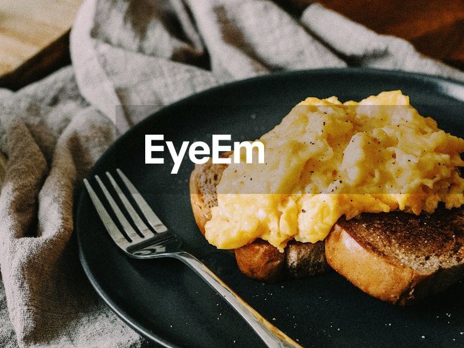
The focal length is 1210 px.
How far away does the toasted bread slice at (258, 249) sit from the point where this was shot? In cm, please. Approximately 56.3 centimetres.
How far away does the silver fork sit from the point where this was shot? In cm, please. Approximately 58.5 centimetres.
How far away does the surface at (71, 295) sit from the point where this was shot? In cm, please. Approximately 59.3 centimetres.
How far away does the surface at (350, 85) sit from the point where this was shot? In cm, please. Approximately 68.1 centimetres.
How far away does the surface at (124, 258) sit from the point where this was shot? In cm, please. Approximately 58.8 centimetres.
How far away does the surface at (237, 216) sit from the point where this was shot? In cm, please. Approximately 57.0 centimetres.
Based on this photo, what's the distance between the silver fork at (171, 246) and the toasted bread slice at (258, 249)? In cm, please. That's roughly 4.7 centimetres.
